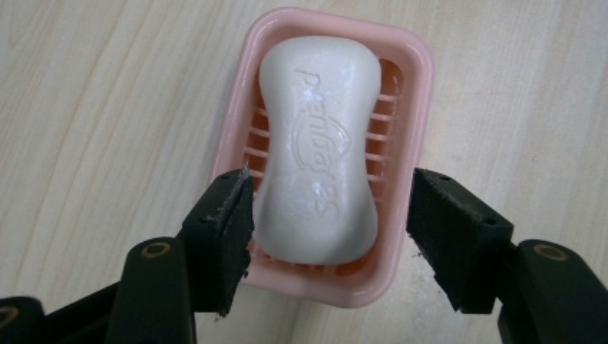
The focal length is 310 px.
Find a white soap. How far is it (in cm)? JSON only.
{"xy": [320, 151], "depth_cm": 11.6}
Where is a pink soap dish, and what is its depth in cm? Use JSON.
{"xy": [419, 92], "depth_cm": 13.3}
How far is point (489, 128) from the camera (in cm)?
16.2
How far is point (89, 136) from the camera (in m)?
0.169
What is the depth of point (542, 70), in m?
0.164
